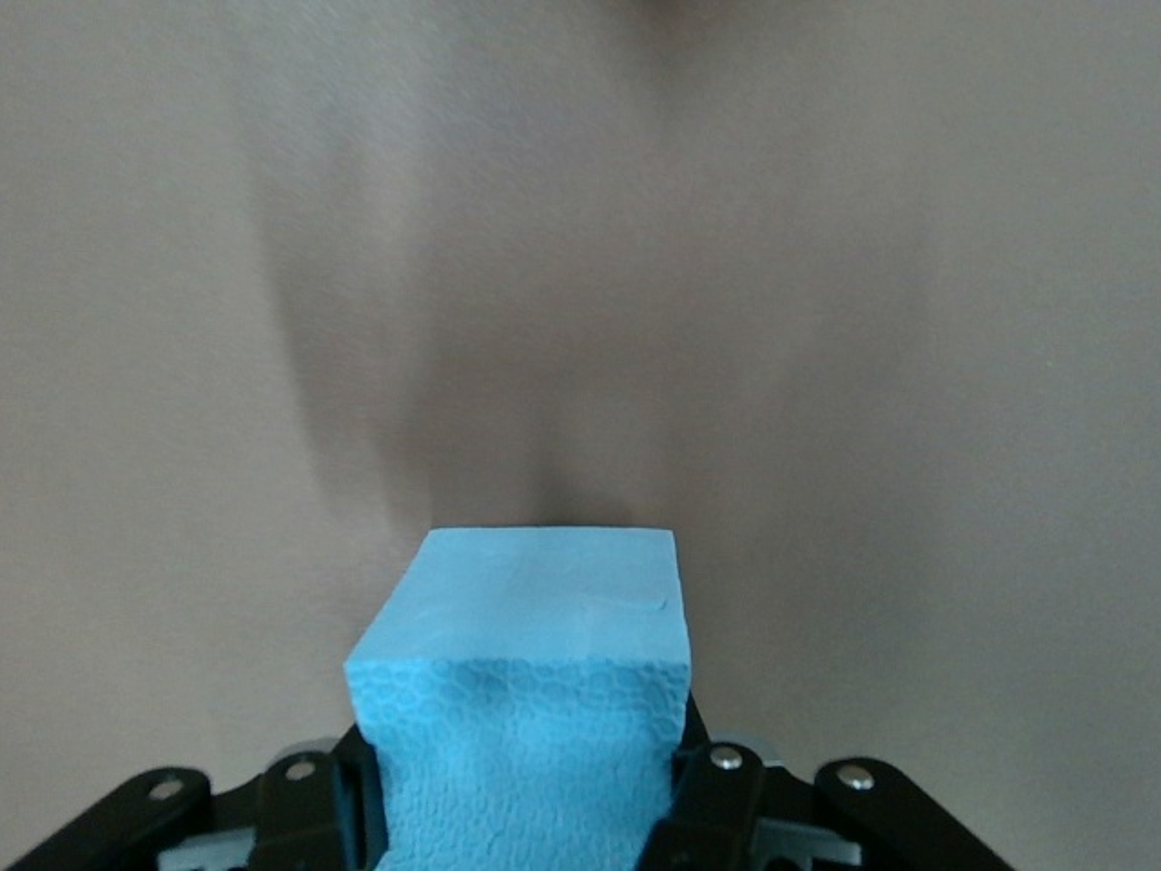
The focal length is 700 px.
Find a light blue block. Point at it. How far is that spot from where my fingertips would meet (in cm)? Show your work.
Where the fingertips would meet: pixel (538, 694), depth ≈ 16.4 cm
Light blue block: pixel (517, 679), depth ≈ 11.6 cm
Forward = object depth - fingertip depth = 11.6 - 16.4 = -4.8 cm
Right of the fingertips ≈ 0.0 cm
Down from the fingertips ≈ -2.0 cm
Total distance = √(forward² + right² + down²) = √((-4.8)² + 0.0² + (-2.0)²) = 5.2 cm
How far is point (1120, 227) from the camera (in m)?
0.154
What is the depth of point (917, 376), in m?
0.163
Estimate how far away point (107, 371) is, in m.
0.154
